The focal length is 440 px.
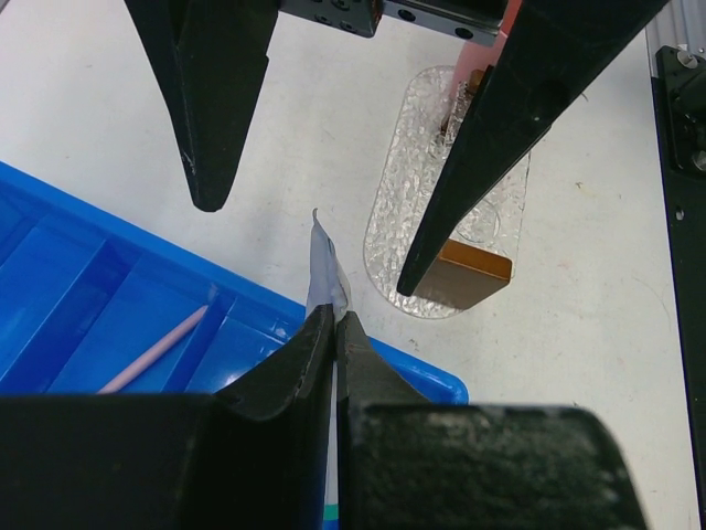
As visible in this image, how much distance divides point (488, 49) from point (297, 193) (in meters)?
0.21

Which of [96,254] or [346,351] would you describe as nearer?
[346,351]

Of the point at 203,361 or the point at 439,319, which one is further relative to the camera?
the point at 439,319

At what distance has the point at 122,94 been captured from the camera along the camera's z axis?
39.4cm

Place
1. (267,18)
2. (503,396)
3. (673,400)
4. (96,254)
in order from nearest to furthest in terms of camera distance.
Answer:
(267,18)
(96,254)
(503,396)
(673,400)

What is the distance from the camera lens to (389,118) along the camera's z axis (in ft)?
1.46

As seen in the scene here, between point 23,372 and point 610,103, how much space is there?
2.069 ft

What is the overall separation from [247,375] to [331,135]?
1.206 ft

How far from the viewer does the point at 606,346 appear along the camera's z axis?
1.314 ft

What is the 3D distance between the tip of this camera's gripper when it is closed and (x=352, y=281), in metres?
0.23

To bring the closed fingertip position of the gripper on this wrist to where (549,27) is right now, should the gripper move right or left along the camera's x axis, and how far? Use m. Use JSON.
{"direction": "right", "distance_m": 0.042}

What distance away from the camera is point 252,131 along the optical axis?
40.6 cm

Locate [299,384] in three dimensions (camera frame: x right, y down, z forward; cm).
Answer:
(-1.0, 2.2, 8.3)

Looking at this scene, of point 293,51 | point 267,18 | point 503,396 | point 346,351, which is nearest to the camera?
point 346,351

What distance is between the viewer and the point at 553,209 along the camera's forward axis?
44.4 centimetres

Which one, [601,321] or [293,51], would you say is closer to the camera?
[601,321]

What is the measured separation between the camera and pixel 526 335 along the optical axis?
0.39 m

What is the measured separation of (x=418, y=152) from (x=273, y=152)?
14.4cm

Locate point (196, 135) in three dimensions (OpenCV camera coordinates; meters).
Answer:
(-0.048, -0.042, 0.136)

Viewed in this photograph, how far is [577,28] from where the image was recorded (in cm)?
7.8

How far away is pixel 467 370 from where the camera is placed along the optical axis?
14.41 inches

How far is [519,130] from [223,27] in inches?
3.56

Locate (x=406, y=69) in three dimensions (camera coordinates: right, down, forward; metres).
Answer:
(0.061, -0.220, 0.472)

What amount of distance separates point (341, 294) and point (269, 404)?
75 millimetres

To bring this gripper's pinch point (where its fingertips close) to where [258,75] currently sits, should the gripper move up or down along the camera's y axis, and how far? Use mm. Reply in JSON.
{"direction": "up", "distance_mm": 87}

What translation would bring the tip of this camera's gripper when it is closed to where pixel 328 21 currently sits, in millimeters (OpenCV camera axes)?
(-3, -105, 4)

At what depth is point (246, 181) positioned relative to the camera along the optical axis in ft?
1.27
